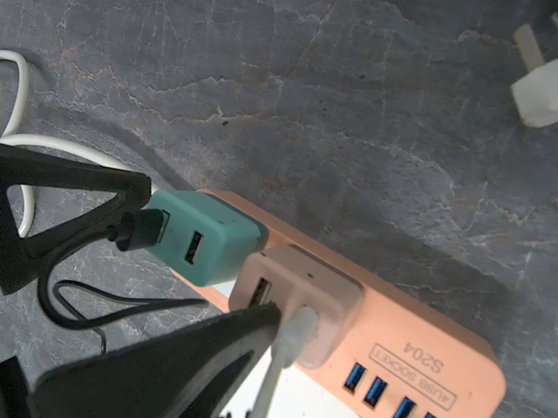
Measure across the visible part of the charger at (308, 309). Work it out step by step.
Actual size ≈ 4.2 cm
Opposite edges: (241, 268), (345, 333)
Apparent size = √((345 − 241)² + (333 − 268)²) = 123 px
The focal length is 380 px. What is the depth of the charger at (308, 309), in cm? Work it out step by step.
Depth = focal length × actual size ÷ apparent size = 380 × 4.2 ÷ 123 = 13.0 cm
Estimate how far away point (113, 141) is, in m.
0.271
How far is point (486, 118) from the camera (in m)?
0.168
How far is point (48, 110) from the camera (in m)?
0.303
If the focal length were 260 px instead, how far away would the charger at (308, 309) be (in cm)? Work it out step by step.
Depth = focal length × actual size ÷ apparent size = 260 × 4.2 ÷ 123 = 8.9 cm
